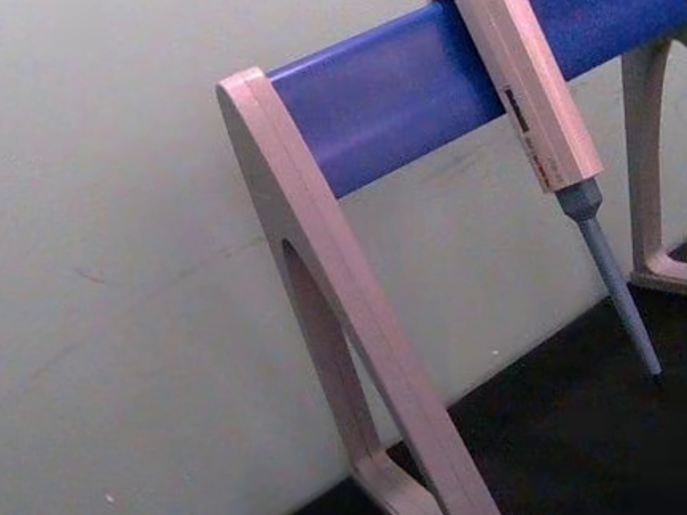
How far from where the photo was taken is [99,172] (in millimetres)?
348

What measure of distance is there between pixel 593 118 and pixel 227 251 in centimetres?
27.8

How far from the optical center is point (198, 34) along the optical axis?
0.347 metres

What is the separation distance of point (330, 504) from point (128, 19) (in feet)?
0.997

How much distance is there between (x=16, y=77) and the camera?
1.048ft

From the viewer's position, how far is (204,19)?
346mm

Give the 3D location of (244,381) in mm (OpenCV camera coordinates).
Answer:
(-65, 81, 412)

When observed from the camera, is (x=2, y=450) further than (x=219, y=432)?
No

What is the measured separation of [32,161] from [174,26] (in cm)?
10.9

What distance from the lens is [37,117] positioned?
328mm

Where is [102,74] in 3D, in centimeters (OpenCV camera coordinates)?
(-13.3, -10.1, 33.5)

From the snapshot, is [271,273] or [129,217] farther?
[271,273]

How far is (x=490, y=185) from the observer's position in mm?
437

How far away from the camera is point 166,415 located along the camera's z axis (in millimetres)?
400

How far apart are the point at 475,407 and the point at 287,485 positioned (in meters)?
0.144

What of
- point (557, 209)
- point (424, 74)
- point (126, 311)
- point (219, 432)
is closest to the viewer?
point (424, 74)

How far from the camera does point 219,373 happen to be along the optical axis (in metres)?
0.405

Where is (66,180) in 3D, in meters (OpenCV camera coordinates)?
(-0.156, -0.043, 0.342)

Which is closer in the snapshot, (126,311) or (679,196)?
(126,311)

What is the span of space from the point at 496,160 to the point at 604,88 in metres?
0.101

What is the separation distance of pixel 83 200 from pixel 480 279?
26.8 centimetres

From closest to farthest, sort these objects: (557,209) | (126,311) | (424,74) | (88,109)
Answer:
(424,74)
(88,109)
(126,311)
(557,209)

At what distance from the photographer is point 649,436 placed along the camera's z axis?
321 millimetres
